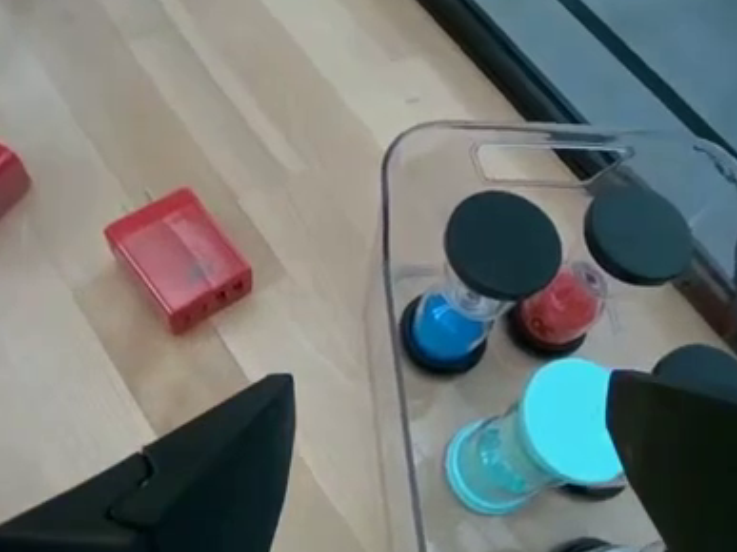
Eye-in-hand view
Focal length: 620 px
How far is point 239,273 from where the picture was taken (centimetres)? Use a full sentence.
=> The scene depth at point 239,273 is 29.7cm.
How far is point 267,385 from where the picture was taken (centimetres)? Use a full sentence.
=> The scene depth at point 267,385 is 10.0cm.
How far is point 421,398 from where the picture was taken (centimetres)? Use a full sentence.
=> The scene depth at point 421,398 is 30.8cm.
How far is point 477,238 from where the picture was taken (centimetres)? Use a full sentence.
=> The scene depth at point 477,238 is 23.5cm.
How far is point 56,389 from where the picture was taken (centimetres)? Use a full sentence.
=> The scene depth at point 56,389 is 28.3cm.
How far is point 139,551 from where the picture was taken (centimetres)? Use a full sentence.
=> The scene depth at point 139,551 is 5.8cm.
